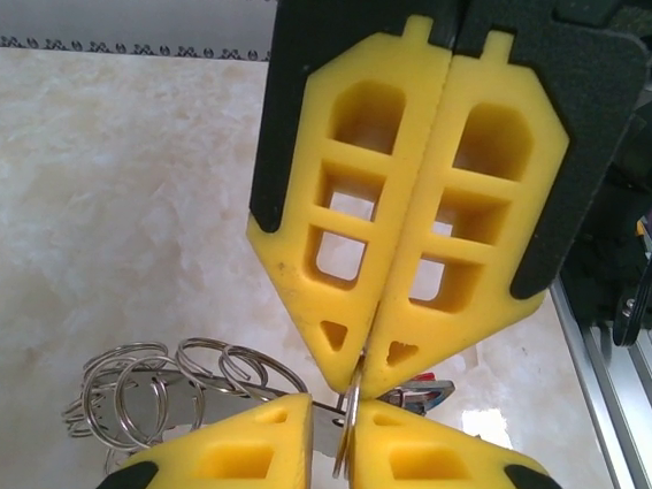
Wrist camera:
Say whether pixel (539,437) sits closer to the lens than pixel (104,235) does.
Yes.
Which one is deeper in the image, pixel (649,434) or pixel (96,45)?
Pixel (96,45).
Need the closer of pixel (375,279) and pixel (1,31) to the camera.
Pixel (375,279).
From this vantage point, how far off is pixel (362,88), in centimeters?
Roughly 7.1 cm.
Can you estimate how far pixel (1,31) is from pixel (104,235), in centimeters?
Roughly 44.6 cm.
